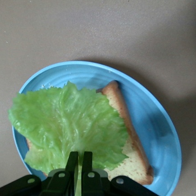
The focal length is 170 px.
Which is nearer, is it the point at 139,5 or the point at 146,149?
the point at 139,5

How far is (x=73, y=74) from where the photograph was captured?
18.0 cm

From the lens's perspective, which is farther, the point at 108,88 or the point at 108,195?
the point at 108,88

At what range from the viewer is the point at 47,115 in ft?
0.545

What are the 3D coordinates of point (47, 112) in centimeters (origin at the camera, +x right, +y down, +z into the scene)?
(-4.8, 1.4, 16.6)

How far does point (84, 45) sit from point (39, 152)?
0.405ft

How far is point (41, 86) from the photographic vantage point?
0.659 feet

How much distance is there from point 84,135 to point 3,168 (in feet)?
0.747

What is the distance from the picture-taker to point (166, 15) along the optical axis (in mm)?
149

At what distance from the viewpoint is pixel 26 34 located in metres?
0.203

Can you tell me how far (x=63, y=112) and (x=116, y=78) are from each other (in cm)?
5.9

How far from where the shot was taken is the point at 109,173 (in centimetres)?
19.5

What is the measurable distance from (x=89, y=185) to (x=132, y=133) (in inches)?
3.12

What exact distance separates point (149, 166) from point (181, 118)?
0.060 meters

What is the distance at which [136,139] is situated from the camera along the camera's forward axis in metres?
0.173

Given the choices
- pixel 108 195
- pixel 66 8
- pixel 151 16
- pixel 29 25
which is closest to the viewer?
pixel 108 195

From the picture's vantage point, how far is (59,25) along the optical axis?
0.186 metres

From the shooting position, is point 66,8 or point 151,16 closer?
point 151,16

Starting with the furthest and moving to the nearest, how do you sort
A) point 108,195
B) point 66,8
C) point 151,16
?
1. point 66,8
2. point 151,16
3. point 108,195

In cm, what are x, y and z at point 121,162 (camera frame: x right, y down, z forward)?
(2.3, 6.2, 16.8)

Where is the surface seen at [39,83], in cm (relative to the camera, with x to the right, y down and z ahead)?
(-6.7, -1.7, 19.7)

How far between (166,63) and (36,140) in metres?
0.144

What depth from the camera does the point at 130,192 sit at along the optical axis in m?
0.099
